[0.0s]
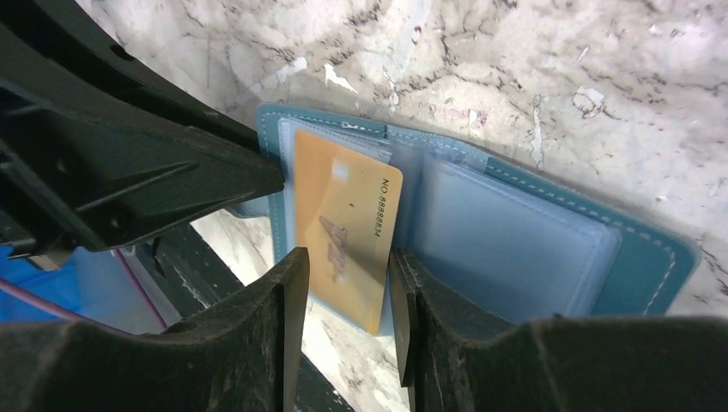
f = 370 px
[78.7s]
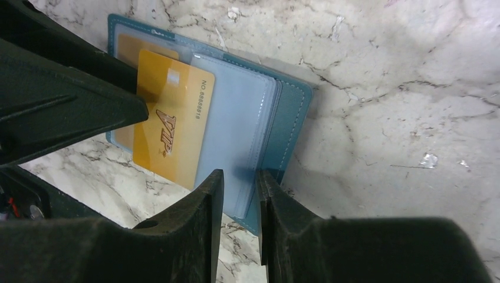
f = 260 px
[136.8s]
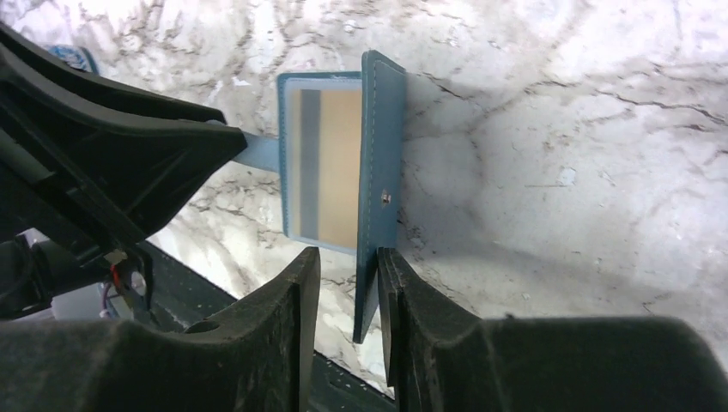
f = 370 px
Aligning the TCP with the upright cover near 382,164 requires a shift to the right.
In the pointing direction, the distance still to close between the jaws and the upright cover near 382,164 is 3.5 centimetres.
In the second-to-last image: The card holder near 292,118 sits 14.1 centimetres from the camera.
